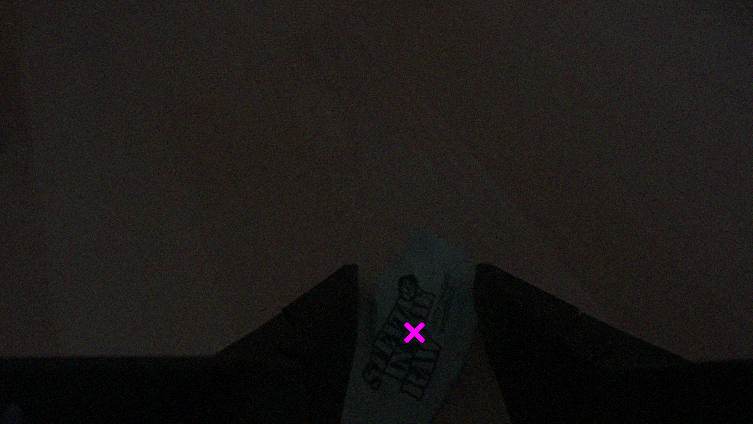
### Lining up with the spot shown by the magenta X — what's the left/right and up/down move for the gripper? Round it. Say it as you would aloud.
zero centimetres left, one centimetre down

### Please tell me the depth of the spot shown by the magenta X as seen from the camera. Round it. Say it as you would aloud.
ten centimetres

